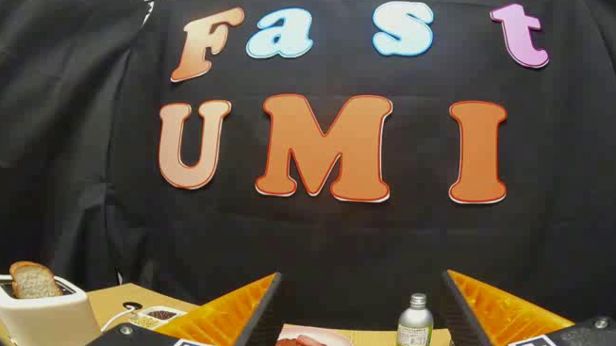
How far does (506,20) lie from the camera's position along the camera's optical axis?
69.7 centimetres

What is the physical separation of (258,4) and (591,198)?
50.81 inches

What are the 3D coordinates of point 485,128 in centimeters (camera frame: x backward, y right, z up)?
(-67.4, 43.9, 12.3)

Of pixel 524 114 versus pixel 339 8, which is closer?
pixel 524 114

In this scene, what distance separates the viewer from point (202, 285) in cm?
88.8

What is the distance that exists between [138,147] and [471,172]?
1082 mm

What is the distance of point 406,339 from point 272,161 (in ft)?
1.95

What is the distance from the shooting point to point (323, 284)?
746 mm

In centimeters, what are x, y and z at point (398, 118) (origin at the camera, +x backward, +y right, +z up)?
(-74.3, 22.6, 15.8)

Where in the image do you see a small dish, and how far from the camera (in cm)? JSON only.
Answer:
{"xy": [158, 315], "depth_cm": 58.7}

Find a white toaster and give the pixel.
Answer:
[44, 321]

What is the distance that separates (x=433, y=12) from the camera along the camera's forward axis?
2.513 ft

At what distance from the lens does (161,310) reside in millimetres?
619

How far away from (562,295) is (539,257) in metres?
0.16

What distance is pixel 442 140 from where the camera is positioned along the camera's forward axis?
704 millimetres

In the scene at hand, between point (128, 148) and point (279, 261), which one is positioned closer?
point (279, 261)

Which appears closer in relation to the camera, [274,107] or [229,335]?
[229,335]

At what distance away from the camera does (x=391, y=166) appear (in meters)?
0.73

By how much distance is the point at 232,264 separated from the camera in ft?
2.79

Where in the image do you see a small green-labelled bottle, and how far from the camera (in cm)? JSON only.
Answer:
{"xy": [414, 334], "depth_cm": 39.5}
